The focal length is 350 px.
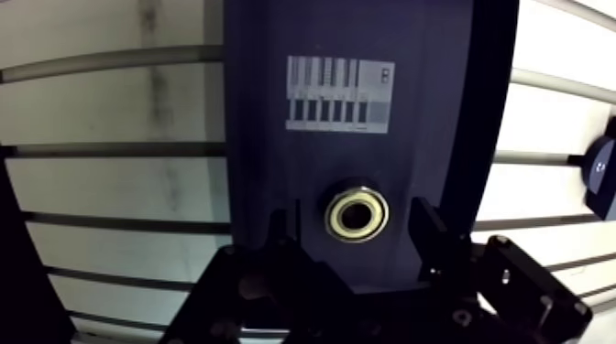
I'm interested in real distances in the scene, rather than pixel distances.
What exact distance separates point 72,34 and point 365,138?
163mm

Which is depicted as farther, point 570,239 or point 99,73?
point 570,239

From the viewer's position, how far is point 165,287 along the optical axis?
8.91 inches

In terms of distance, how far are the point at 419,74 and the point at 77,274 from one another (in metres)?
0.267

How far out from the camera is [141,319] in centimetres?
24.0

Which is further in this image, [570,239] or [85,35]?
[570,239]

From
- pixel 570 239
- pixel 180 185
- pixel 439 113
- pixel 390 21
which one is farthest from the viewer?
pixel 570 239

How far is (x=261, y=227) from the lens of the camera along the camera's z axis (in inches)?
7.59

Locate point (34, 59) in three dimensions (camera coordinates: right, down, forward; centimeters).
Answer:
(-14.6, -6.6, 15.0)

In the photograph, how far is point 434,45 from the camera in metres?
0.151

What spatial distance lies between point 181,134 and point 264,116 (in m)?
0.045

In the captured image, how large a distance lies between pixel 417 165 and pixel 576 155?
13.9cm

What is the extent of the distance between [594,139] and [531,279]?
164mm

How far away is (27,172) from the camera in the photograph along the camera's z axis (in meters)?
0.182

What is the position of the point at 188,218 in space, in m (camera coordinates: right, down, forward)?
(-0.062, 0.025, 0.198)

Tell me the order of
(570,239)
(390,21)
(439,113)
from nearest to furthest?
(390,21) → (439,113) → (570,239)

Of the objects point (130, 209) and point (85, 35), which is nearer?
point (85, 35)

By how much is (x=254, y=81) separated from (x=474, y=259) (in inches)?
4.74

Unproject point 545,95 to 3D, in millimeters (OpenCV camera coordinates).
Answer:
(151, -48, 168)

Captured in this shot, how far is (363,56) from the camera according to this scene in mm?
154

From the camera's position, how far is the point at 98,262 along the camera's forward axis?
0.701ft

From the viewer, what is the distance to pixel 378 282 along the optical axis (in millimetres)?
215

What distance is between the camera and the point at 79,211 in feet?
0.640
